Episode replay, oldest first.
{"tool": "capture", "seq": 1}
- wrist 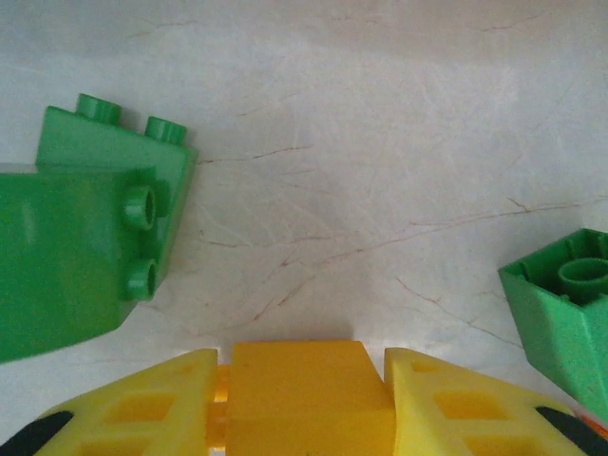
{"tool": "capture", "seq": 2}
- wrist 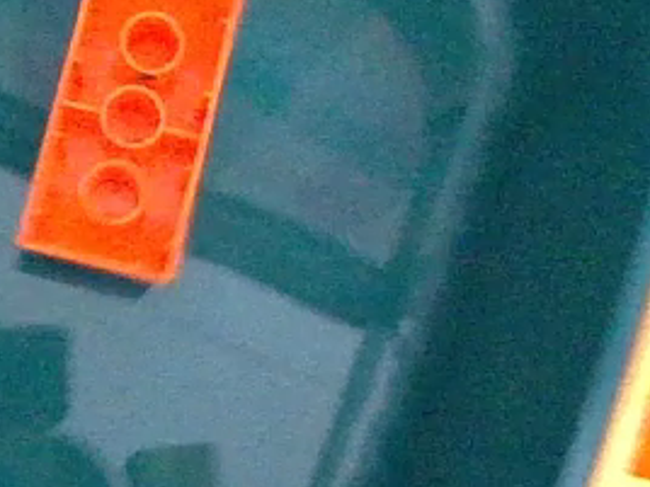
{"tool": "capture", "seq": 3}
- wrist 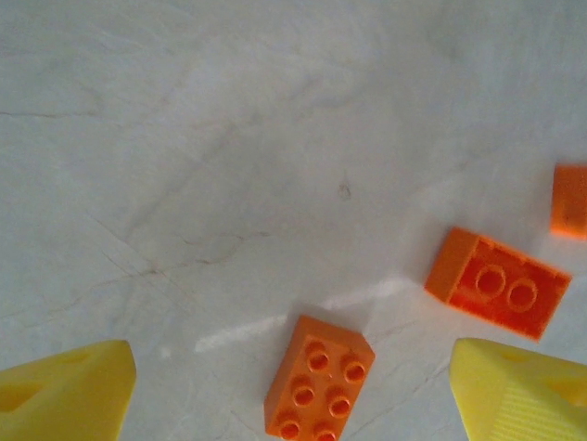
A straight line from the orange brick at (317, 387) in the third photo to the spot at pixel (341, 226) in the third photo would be 7 cm long.
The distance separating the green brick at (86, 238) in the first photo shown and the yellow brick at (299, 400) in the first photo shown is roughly 6 cm.
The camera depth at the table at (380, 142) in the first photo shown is 10 cm.
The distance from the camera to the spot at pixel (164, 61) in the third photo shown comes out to 14 cm.
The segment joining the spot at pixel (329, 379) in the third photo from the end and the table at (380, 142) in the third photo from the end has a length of 6 cm.
